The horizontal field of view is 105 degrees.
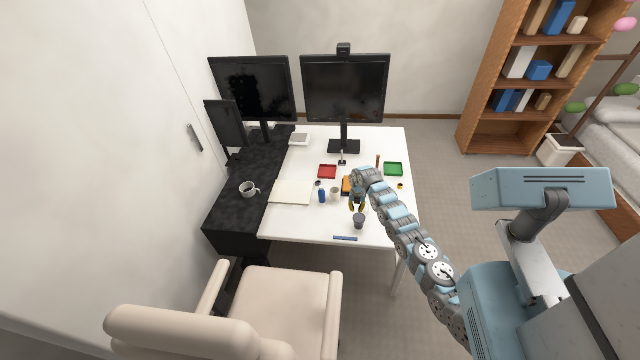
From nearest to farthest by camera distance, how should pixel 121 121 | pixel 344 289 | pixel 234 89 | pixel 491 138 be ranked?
1. pixel 121 121
2. pixel 234 89
3. pixel 344 289
4. pixel 491 138

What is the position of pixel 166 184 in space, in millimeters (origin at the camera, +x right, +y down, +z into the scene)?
(-833, 24, 1353)

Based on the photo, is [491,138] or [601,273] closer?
[601,273]

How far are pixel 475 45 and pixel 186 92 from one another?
10.263 feet

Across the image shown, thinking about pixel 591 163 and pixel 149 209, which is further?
pixel 591 163

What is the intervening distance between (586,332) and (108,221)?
55.74 inches

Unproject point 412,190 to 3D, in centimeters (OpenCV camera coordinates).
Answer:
(61.3, 7.0, 165.3)

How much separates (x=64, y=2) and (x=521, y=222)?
1.482m

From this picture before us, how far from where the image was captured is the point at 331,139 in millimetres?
2068

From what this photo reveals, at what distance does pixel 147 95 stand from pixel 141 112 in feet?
0.310

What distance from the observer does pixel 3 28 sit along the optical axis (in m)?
0.713

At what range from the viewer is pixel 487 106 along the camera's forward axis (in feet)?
9.083

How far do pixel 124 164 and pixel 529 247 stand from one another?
56.13 inches

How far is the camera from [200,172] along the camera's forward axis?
5.380 feet

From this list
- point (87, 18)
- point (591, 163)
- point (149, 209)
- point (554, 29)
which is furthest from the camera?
point (591, 163)

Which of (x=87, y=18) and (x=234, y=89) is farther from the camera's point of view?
(x=234, y=89)

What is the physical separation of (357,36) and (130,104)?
266.8 cm

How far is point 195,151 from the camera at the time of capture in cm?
157.9

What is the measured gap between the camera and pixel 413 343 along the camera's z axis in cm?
168.1

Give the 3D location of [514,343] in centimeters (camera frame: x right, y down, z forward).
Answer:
(31.5, 26.5, 40.4)

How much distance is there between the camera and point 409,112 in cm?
358.6

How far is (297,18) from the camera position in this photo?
116.01 inches

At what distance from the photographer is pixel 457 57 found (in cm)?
300.0
